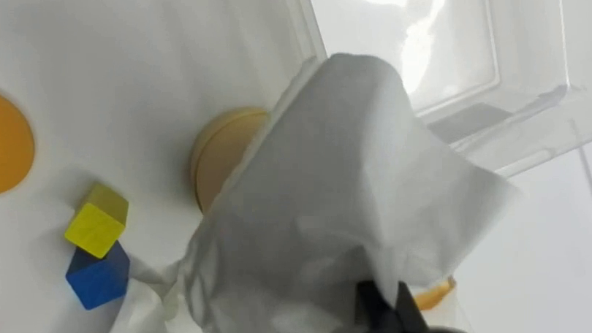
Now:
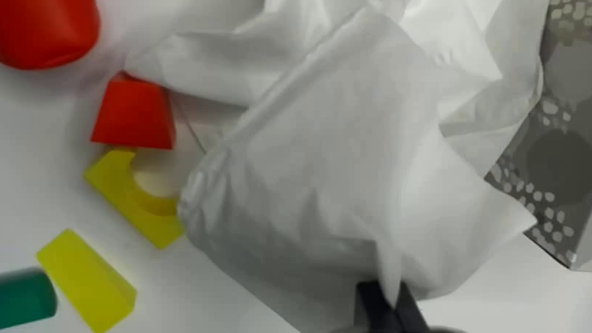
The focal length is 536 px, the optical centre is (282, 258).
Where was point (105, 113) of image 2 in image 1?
out of view
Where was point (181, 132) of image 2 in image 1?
out of view
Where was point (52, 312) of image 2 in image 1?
out of view
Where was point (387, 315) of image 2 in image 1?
on the gripper
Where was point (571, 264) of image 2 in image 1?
out of view
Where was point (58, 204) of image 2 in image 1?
out of view
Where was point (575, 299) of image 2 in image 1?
out of view
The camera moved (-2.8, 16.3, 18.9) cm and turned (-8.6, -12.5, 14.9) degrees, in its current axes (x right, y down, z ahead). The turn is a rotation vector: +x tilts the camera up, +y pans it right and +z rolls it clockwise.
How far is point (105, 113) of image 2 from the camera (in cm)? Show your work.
Match in image 1: out of view, so can't triangulate
Depth by eye ≈ 26.0 cm
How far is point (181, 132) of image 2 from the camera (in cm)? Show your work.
Match in image 1: out of view, so can't triangulate
Depth by eye ≈ 30.6 cm
